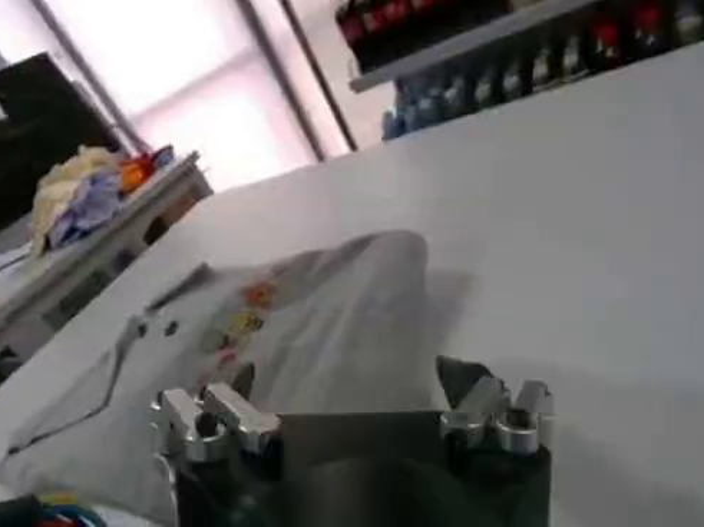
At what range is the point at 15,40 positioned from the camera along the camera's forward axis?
2698mm

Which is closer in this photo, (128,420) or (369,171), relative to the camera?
(128,420)

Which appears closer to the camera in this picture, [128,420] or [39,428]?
[128,420]

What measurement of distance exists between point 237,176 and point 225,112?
38.4 cm

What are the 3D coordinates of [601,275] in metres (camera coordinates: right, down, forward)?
(0.128, 0.006, 0.247)

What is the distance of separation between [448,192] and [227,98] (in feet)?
7.385

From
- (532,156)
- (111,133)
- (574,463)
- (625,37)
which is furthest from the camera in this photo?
(111,133)

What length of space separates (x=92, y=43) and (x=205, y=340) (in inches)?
110.11

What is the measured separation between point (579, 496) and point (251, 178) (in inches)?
103.98

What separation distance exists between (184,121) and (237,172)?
0.398m

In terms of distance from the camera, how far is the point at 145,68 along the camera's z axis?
2.477m

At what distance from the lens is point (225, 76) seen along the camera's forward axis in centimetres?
231.1

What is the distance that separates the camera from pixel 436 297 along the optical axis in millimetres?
295

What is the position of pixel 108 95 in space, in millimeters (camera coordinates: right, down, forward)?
(-1419, -978, 2709)

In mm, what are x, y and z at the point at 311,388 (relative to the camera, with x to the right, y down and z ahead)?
(-23, 71, 268)

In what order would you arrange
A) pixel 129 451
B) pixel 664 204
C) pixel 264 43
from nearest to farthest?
1. pixel 664 204
2. pixel 129 451
3. pixel 264 43

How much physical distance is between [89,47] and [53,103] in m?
1.567

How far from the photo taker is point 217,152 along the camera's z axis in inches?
104.51

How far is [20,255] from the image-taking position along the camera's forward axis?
1286mm

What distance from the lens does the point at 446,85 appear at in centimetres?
138.9

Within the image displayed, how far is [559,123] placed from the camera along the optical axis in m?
0.405

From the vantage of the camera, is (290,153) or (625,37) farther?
(290,153)

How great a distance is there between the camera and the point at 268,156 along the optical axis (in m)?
2.517
